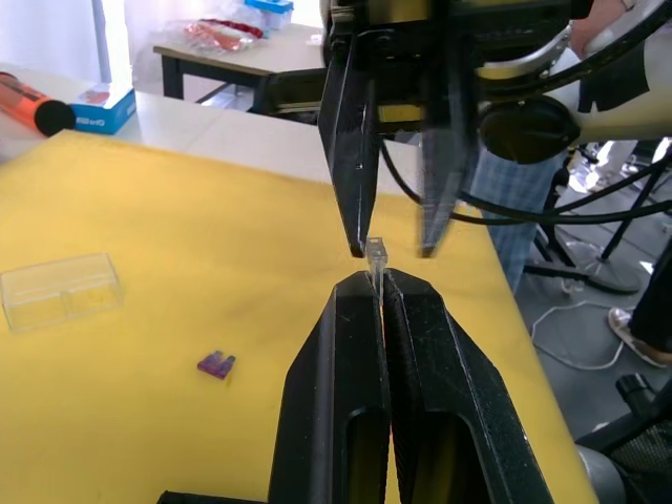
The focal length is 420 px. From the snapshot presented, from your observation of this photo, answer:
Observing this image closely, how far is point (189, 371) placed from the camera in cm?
25.4

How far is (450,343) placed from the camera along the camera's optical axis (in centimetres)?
6.7

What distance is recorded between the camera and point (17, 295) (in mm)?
280

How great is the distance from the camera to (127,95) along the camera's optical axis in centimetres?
58.6

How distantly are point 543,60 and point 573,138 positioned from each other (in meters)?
0.08

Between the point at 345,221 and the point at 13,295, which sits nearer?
the point at 345,221

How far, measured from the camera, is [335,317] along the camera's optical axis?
0.07 m

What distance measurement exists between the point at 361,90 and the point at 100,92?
0.57 m

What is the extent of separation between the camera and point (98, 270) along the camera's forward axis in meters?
0.31

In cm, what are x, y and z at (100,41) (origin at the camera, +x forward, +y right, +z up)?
(109.8, -63.2, 55.4)

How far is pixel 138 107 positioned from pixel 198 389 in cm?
55.1

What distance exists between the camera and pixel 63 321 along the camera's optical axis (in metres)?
0.27

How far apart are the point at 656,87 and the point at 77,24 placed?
1176 millimetres

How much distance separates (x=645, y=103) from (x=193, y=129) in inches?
21.39

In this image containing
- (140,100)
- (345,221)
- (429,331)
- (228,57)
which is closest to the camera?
(429,331)

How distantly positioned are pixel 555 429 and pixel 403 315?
25.3 centimetres

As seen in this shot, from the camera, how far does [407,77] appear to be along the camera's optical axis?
12.7 cm

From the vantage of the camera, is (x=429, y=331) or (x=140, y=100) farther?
(x=140, y=100)

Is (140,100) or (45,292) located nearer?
(45,292)

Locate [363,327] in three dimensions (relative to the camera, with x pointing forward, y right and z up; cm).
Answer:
(7.0, 0.5, -1.3)

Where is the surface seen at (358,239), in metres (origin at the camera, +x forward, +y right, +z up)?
(0.100, 0.005, 0.002)

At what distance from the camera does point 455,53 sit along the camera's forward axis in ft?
0.39

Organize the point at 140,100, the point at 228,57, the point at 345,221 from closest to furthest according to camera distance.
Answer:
the point at 345,221, the point at 140,100, the point at 228,57
